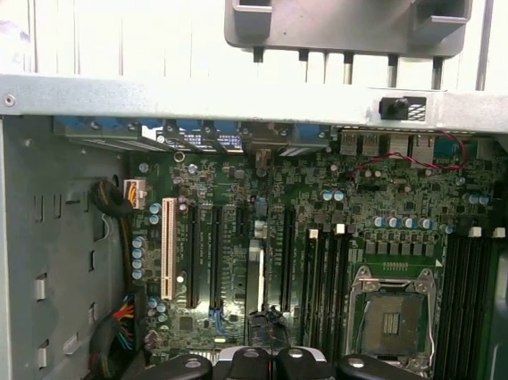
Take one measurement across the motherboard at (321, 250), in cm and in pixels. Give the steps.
Physical size ≈ 27.3 cm
Edges: (133, 241), (447, 256)
Size in pixels = sqrt((447 - 133)^2 + (256 - 241)^2) = 314 px
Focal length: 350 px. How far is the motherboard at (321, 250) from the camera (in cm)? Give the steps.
Distance = focal length * physical size / size in pixels = 350 * 27.3 / 314 = 30.4 cm
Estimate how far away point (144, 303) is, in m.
0.30
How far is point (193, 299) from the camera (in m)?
0.31
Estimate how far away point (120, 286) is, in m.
0.30
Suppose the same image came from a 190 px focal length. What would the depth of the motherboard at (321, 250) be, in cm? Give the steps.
Distance = focal length * physical size / size in pixels = 190 * 27.3 / 314 = 16.5 cm
